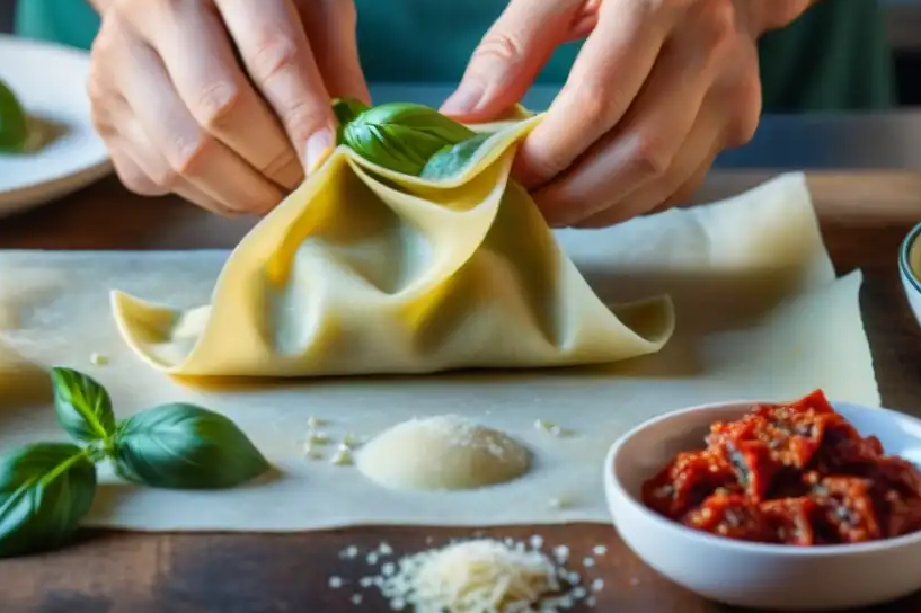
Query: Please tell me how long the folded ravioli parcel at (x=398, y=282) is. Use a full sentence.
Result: The maximum extent of the folded ravioli parcel at (x=398, y=282) is roughly 16.8 centimetres.
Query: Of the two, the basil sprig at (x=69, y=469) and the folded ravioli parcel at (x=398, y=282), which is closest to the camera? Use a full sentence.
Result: Of the basil sprig at (x=69, y=469) and the folded ravioli parcel at (x=398, y=282), the one in front from the camera's view is the basil sprig.
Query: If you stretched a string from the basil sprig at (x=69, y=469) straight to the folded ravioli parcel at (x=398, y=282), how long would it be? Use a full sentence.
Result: Taking depth into account, the basil sprig at (x=69, y=469) and the folded ravioli parcel at (x=398, y=282) are 14.0 centimetres apart.
